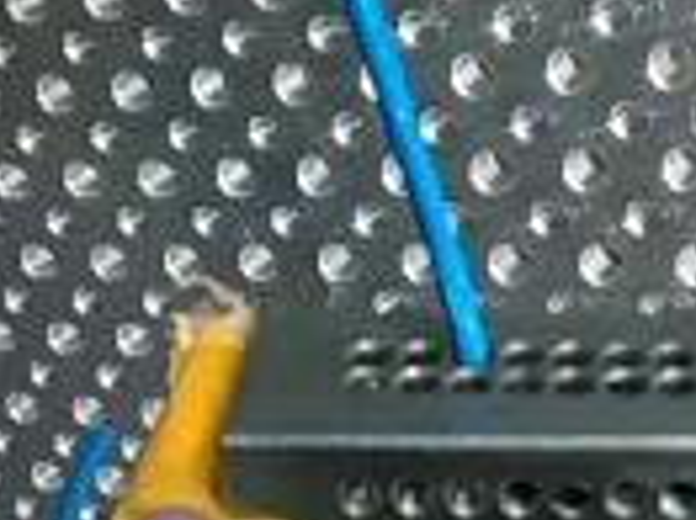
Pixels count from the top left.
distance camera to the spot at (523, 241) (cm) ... 32
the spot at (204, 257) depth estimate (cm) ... 36
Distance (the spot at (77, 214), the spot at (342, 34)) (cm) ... 9
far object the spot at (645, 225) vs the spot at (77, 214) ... spot at (77, 214)
